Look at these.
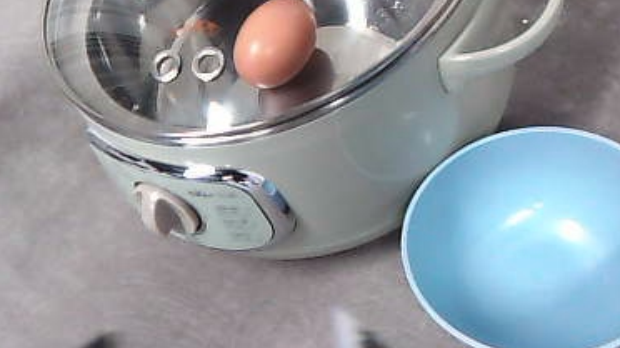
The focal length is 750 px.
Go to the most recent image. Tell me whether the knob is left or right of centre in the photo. left
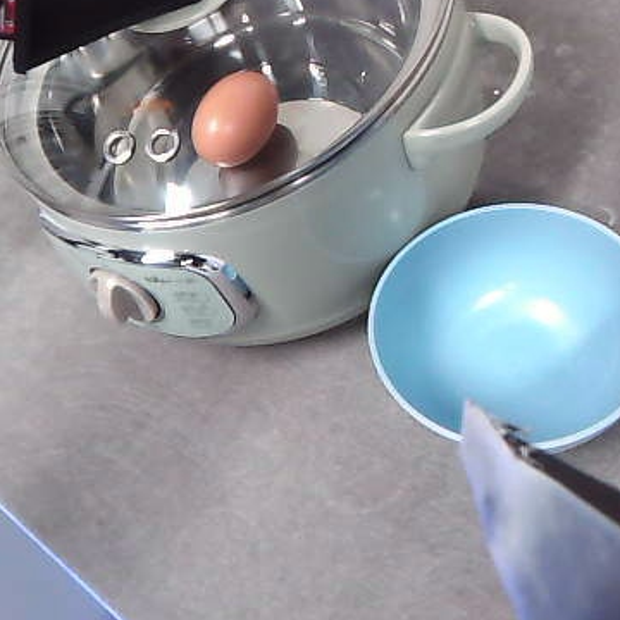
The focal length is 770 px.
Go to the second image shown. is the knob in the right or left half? left
